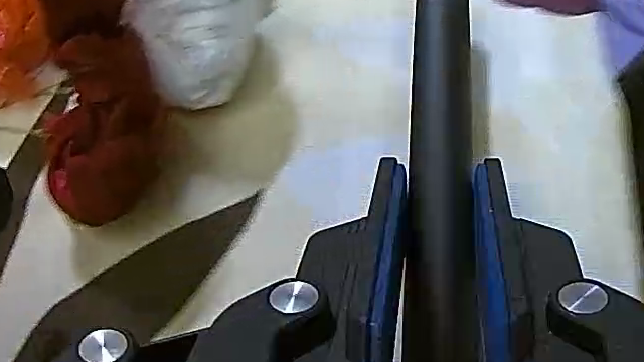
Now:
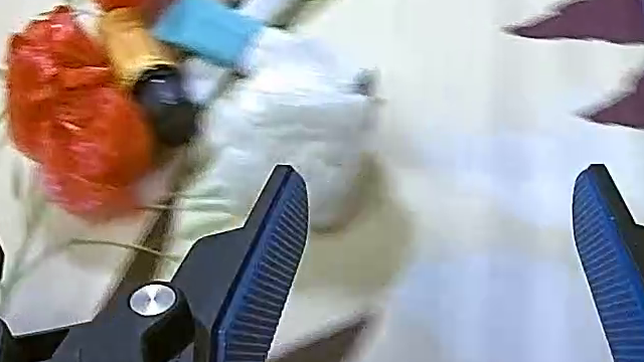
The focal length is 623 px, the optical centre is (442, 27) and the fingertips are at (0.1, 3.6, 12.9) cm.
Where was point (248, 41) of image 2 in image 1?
out of view
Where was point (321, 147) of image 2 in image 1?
[208, 18]
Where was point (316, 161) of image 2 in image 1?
[203, 32]
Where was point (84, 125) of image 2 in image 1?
out of view
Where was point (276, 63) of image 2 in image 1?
out of view
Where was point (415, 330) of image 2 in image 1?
[299, 216]
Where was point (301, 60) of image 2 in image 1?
out of view
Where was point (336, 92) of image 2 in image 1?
out of view
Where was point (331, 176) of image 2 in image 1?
[217, 48]
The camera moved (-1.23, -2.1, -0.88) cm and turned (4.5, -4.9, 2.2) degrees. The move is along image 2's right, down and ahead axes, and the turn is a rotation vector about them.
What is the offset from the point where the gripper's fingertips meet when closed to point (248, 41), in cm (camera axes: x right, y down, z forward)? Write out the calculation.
Same point in image 1: out of view, so can't triangulate
Depth by eye ≈ 21.1 cm
Right of the camera ≈ -6.8 cm
Down from the camera ≈ 0.5 cm
From the fingertips = (right, down, depth) − fingertips = (-6.8, 0.5, 21.1) − (0.1, 3.6, 12.9) = (-6.9, -3.1, 8.2) cm
If I closed now, would that point be between the fingertips? no
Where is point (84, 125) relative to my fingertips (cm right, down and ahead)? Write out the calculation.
Same point in image 1: out of view, so can't triangulate
Depth by eye ≈ 16.9 cm
Right of the camera ≈ -11.2 cm
Down from the camera ≈ 3.1 cm
From the fingertips = (right, down, depth) − fingertips = (-11.2, 3.1, 16.9) − (0.1, 3.6, 12.9) = (-11.3, -0.5, 4.0) cm
If I closed now, would that point be between the fingertips? no
